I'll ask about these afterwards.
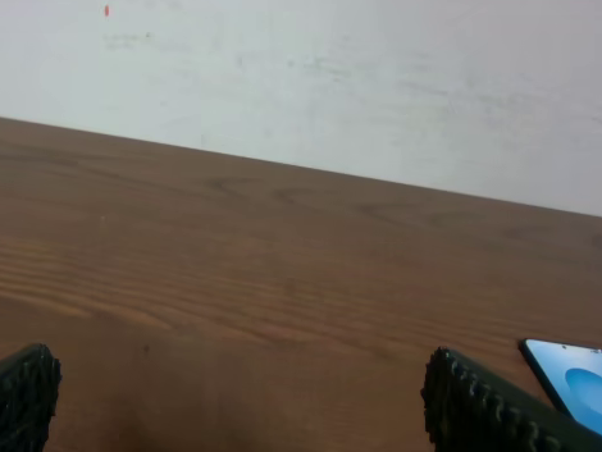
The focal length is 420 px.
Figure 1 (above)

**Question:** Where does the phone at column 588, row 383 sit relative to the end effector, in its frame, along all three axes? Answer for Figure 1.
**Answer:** Move the gripper 27.1 centimetres right, 18.5 centimetres down and 16.6 centimetres forward.

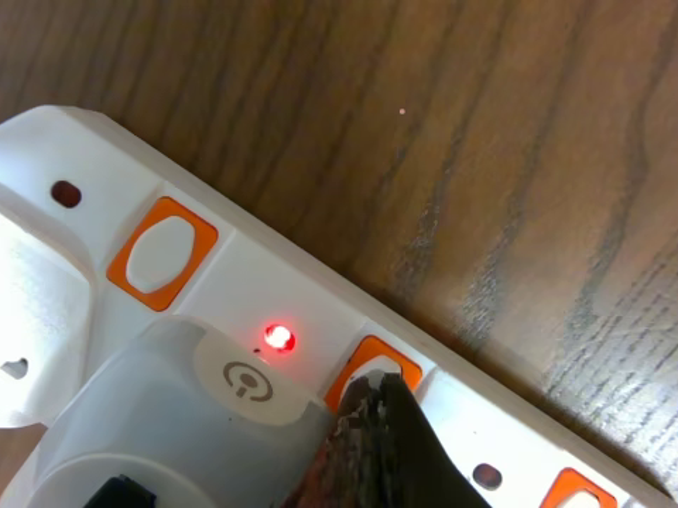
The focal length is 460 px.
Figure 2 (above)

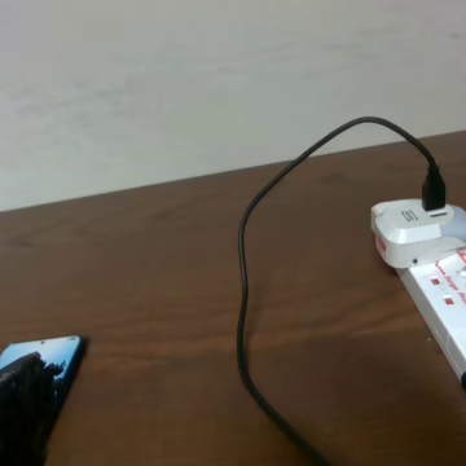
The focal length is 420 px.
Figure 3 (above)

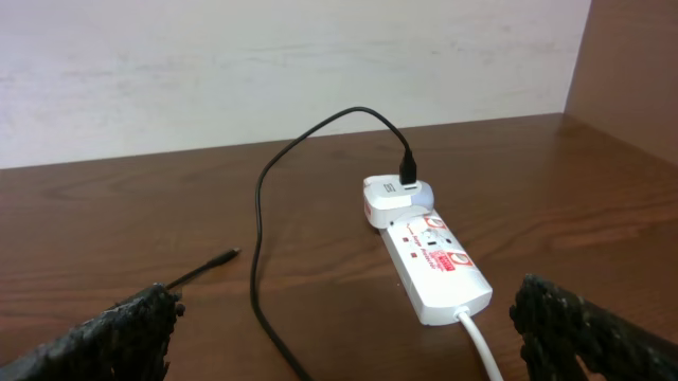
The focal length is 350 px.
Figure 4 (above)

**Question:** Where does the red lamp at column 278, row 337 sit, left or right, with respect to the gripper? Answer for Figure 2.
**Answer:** Left, as far as I can tell.

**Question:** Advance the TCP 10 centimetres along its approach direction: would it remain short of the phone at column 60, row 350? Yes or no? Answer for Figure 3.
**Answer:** yes

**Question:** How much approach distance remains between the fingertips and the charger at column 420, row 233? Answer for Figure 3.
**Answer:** Roughly 22.1 centimetres ahead of the tips.

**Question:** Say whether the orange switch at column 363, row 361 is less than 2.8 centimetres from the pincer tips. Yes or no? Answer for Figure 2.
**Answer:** yes

